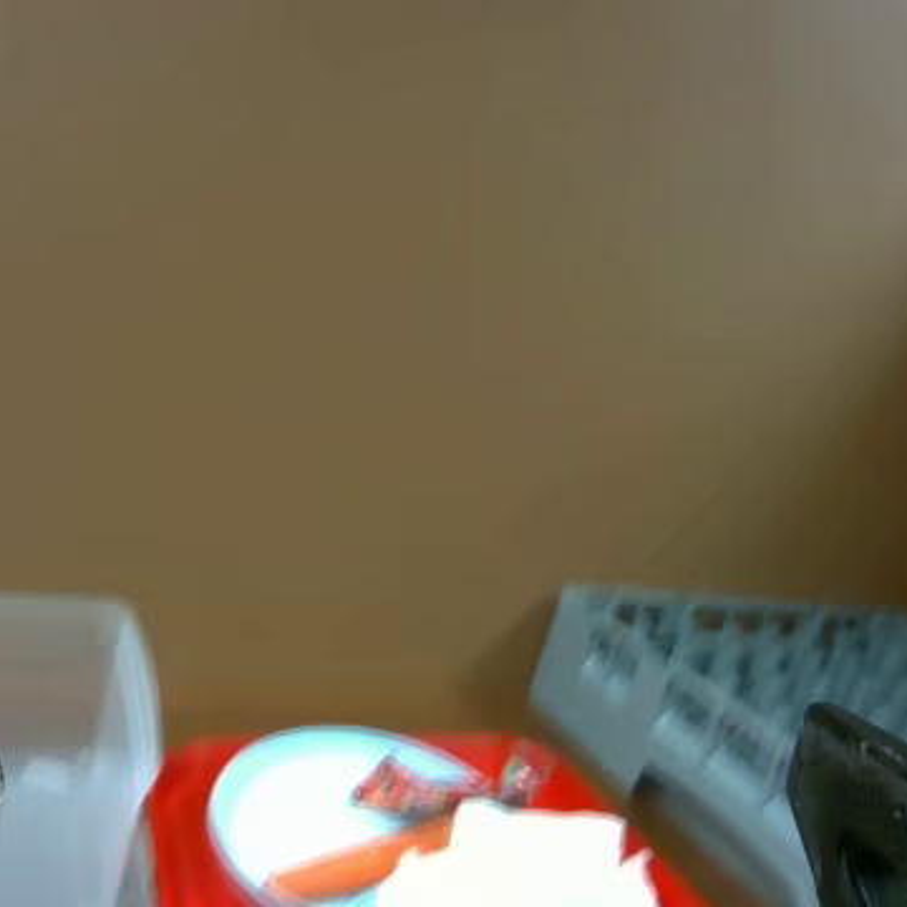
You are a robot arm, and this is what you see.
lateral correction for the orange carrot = Left.
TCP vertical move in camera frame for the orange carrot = Down.
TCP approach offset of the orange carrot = 21.6 cm.
